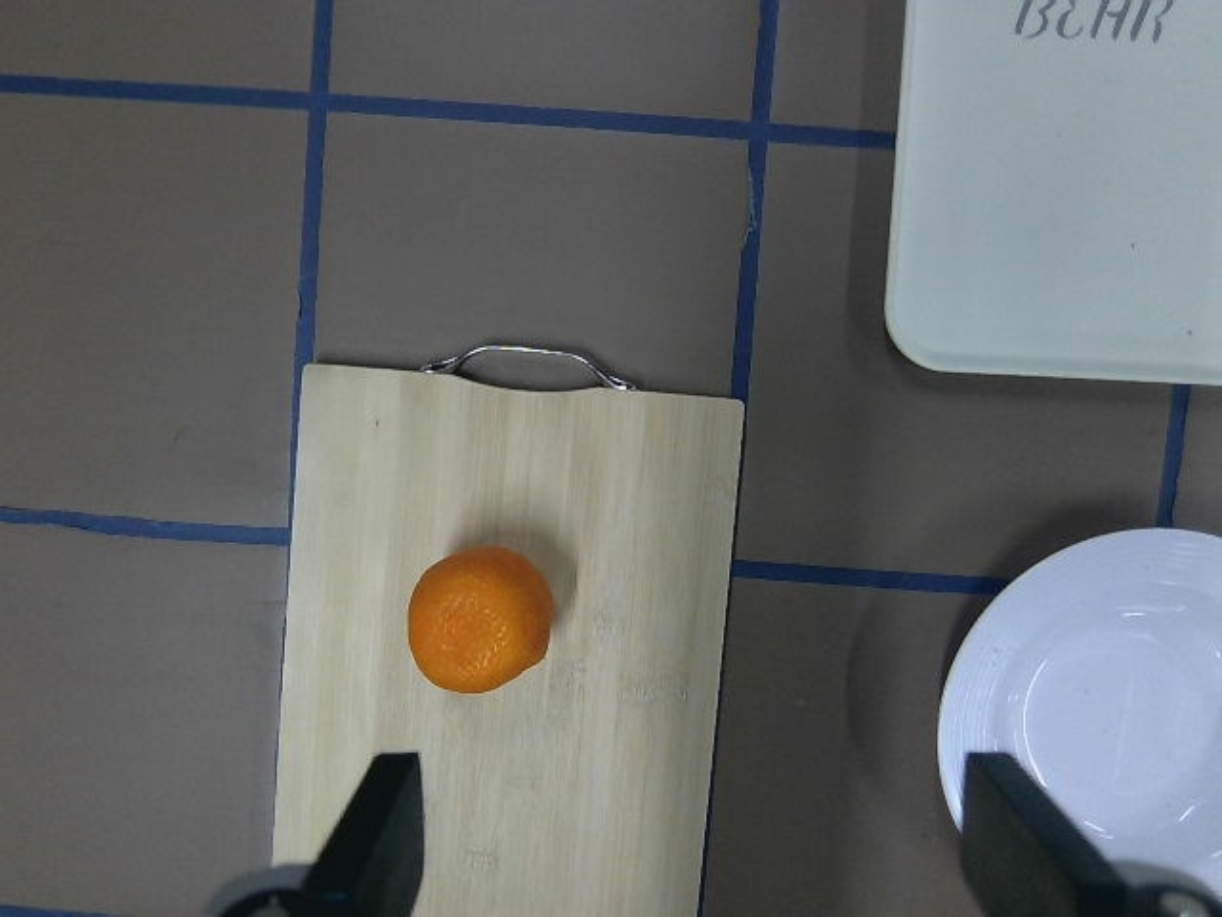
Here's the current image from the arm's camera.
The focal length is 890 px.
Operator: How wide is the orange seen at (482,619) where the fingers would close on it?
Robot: Approximately 7.4 centimeters
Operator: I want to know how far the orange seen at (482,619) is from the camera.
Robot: Approximately 42.1 centimeters
